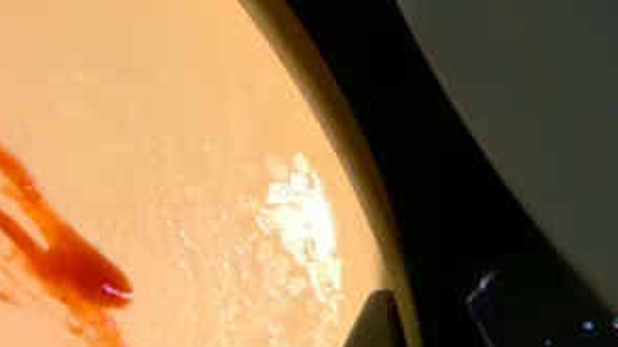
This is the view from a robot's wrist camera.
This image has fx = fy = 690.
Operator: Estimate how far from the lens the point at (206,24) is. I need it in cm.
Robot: 9.2 centimeters
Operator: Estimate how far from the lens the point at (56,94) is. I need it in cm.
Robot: 10.8 centimeters
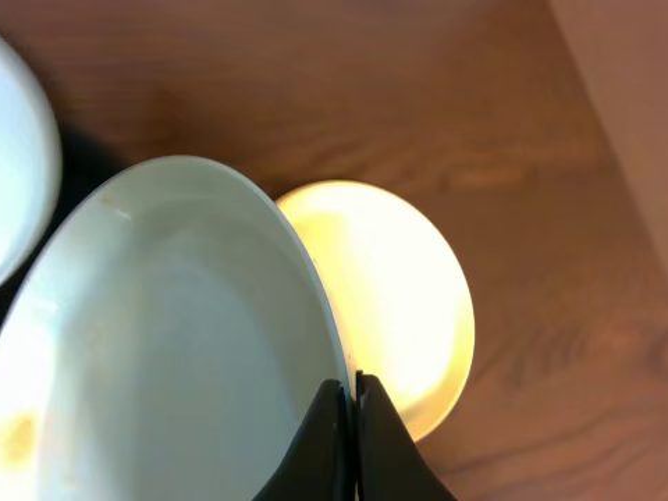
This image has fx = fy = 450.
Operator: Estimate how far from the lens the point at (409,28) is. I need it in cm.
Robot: 45.6 centimeters
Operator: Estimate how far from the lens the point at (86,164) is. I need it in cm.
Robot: 27.5 centimeters
